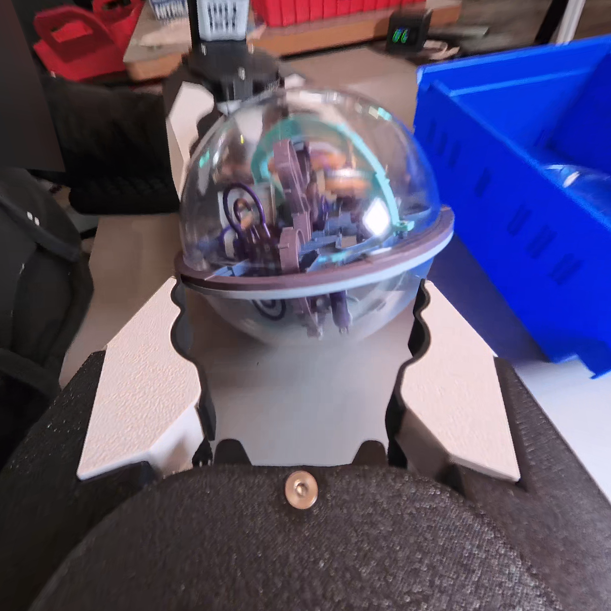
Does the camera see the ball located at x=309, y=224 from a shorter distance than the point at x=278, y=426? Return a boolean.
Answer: True
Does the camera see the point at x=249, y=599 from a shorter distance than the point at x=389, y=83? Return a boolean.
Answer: True
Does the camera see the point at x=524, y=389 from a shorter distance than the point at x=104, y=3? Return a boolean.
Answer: True
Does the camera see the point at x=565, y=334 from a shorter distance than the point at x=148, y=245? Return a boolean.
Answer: True
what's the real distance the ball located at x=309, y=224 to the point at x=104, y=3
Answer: 154.1 cm.
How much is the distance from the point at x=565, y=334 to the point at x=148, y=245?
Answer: 37.6 cm.
